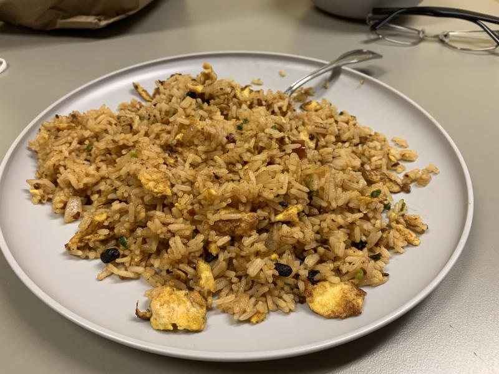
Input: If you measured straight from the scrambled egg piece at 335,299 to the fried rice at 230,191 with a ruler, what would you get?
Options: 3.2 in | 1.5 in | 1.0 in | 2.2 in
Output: 3.2 in
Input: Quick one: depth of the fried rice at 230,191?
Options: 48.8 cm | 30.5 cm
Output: 30.5 cm
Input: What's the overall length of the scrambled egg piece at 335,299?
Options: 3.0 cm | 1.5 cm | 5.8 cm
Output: 3.0 cm
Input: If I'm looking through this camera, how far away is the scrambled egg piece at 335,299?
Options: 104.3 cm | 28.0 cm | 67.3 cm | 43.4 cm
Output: 28.0 cm
